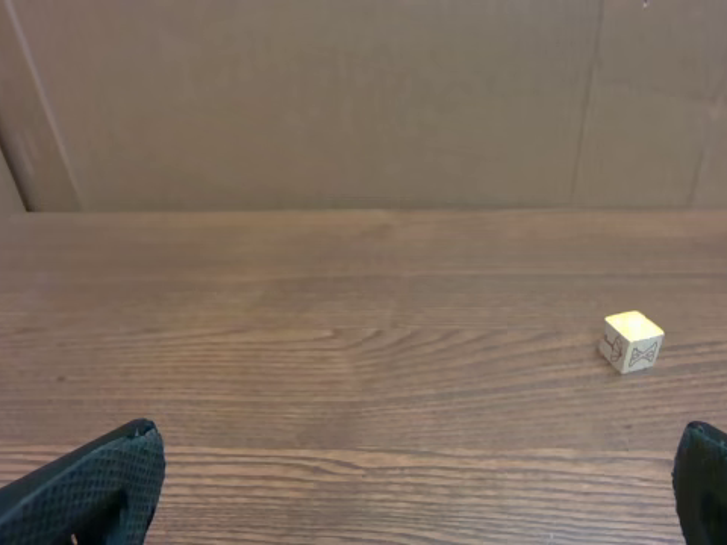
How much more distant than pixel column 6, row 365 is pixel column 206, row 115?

Along the optical axis, pixel column 206, row 115 is offset behind pixel column 6, row 365 by 7.9 inches.

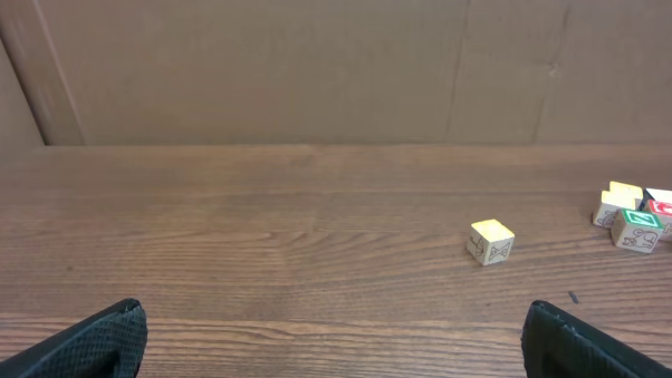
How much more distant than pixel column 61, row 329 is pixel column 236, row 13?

Along the optical axis, pixel column 236, row 13 is offset behind pixel column 61, row 329 by 9.6 inches.

